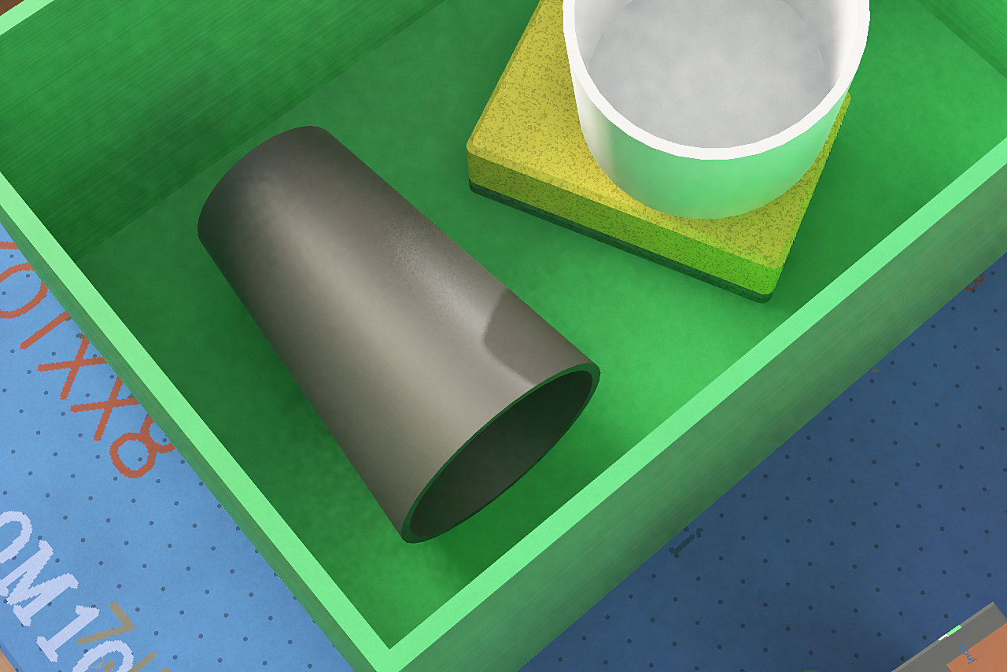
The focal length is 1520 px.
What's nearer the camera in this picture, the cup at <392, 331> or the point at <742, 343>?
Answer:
the cup at <392, 331>
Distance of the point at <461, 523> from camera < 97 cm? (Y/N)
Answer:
Y
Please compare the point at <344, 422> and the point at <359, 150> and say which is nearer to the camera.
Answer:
the point at <344, 422>
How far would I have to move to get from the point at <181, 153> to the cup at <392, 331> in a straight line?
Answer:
12.5 cm
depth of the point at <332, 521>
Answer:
46.4 cm
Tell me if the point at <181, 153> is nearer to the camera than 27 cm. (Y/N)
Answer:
N
